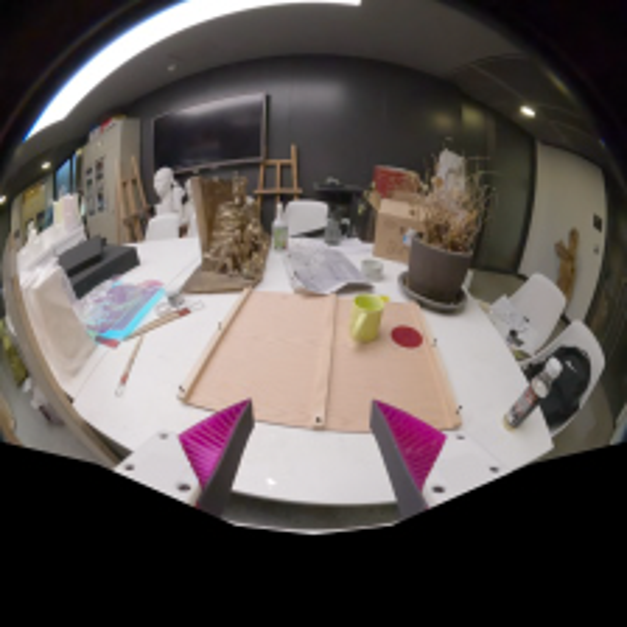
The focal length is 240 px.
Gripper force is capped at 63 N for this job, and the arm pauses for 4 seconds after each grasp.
What's the depth of the tan mat near (275, 359) in this frame?
Answer: It's about 0.543 metres away.
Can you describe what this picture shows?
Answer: A two-fingered gripper faces a white table in an art room, with a yellow-green cup and a red disc on a tan board, a potted dry plant, papers and brushes around it, and chairs, easels and a dark screen behind.
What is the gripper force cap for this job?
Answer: 63 N
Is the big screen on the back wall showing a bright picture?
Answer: No, it is dark.
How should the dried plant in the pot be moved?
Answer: Hold it by the pot and move it slowly, keeping clear of the brittle dry stems.
